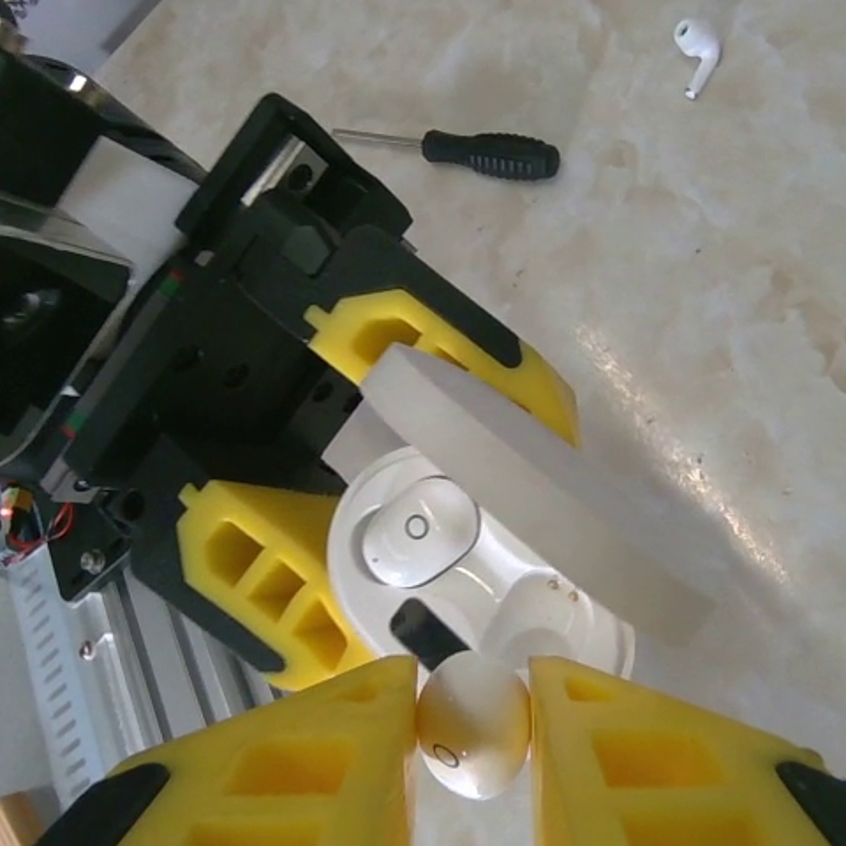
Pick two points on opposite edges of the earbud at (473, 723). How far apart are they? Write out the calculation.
Actual size ≈ 1.7 cm
Endpoints: (444, 783), (503, 665)
Apparent size = √((503 - 444)² + (783 - 665)²) = 132 px
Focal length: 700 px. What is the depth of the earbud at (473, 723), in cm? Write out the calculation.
Distance = focal length · actual size / apparent size = 700 · 1.7 / 132 = 9.0 cm
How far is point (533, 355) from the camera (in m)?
0.126
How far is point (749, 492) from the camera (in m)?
0.260
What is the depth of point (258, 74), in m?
0.437
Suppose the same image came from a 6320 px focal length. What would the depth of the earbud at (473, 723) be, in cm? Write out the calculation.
Distance = focal length · actual size / apparent size = 6320 · 1.7 / 132 = 81.4 cm
